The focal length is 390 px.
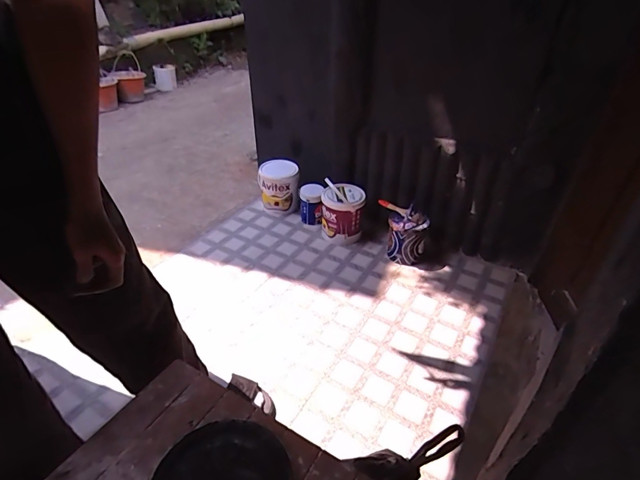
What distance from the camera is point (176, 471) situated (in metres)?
0.506

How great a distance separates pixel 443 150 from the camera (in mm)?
1452

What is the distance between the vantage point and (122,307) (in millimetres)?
730

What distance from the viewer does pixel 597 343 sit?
43.6 centimetres

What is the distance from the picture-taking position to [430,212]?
1590 millimetres

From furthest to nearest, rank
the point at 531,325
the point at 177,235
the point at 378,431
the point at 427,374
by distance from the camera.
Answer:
the point at 177,235 → the point at 531,325 → the point at 427,374 → the point at 378,431

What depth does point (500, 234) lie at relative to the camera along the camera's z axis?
153.5 cm

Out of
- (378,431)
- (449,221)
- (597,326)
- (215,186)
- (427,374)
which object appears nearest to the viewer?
(597,326)

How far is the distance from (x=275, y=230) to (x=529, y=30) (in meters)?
1.173

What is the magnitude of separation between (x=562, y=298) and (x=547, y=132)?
1.944 feet

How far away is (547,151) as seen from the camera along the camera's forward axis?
1201 mm

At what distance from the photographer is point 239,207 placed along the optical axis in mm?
1875

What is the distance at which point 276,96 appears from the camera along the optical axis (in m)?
1.835

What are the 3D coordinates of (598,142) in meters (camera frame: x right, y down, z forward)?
(0.708, -0.249, 0.994)

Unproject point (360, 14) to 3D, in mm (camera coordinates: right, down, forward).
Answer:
(144, -791, 1371)

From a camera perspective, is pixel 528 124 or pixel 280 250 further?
pixel 280 250

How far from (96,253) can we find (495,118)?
1371 mm

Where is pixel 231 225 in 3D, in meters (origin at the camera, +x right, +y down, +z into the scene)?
(-0.404, -0.067, 1.776)

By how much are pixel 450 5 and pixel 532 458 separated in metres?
1.403

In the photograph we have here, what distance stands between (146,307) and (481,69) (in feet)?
4.602

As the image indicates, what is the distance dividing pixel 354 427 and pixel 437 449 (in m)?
0.352

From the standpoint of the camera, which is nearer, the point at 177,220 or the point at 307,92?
the point at 307,92

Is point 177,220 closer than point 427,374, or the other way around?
point 427,374
